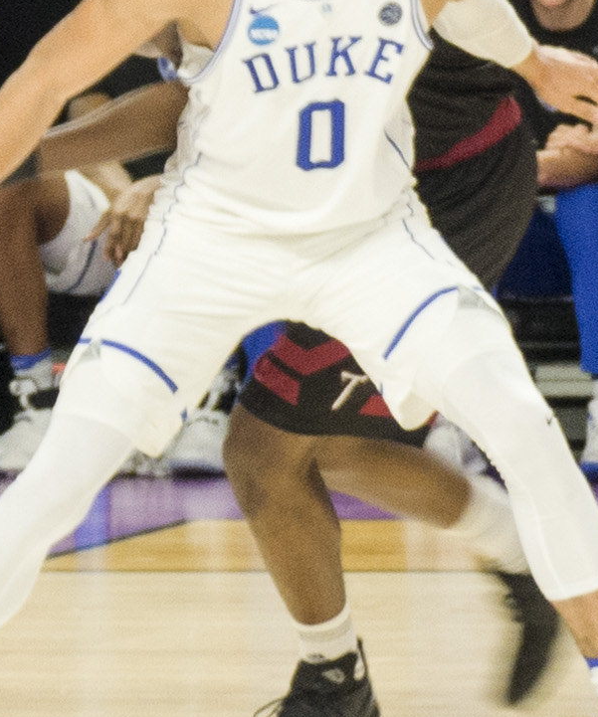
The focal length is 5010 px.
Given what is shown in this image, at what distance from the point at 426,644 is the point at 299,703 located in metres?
1.88

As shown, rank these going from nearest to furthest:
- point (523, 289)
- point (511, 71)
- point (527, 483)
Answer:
point (527, 483)
point (511, 71)
point (523, 289)

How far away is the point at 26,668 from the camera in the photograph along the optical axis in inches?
371

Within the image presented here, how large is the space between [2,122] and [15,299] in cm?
775

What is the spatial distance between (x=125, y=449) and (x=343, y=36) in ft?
2.20

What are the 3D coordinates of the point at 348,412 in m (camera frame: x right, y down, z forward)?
(0.08, 0.09, 8.02)

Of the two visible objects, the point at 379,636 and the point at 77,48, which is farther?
the point at 379,636

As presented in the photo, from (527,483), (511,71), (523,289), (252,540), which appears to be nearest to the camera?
(527,483)

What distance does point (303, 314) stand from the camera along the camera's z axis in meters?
7.32

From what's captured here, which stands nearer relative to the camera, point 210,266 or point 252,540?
point 210,266

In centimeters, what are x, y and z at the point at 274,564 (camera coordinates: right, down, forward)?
(-4, 33, 810)

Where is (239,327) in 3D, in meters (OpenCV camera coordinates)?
(-0.09, -0.04, 7.29)

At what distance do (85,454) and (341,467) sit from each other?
131cm

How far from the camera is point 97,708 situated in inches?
340

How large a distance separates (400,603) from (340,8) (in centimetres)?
377

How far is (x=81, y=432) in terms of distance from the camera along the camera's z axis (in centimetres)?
707

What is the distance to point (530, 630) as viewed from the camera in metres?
8.51

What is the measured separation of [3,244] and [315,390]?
22.7ft

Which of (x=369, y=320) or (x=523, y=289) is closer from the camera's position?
(x=369, y=320)

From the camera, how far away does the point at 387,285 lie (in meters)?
7.20

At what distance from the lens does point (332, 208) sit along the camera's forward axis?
7.22m

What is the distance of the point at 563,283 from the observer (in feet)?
50.7

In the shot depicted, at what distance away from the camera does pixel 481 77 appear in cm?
903
